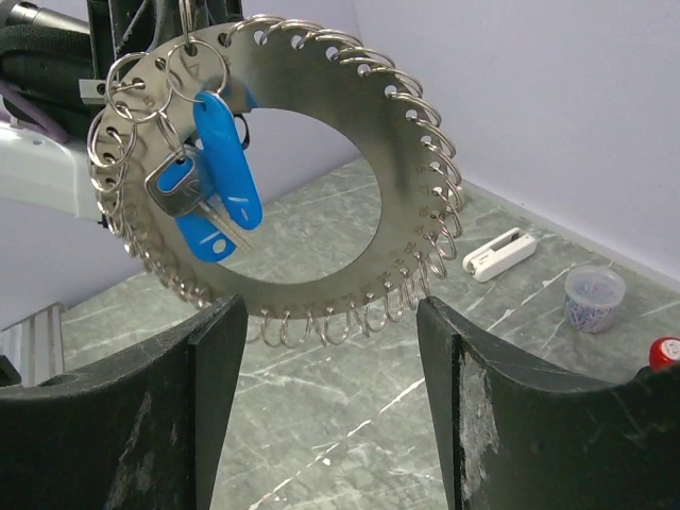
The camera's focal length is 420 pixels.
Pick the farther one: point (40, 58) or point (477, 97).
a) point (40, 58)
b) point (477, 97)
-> b)
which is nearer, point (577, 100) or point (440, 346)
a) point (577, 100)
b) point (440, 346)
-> b)
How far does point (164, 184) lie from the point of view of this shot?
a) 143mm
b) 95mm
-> a)
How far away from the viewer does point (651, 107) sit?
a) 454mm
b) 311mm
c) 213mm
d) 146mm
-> a)
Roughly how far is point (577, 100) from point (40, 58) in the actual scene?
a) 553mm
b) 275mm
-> a)
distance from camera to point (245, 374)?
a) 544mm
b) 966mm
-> a)
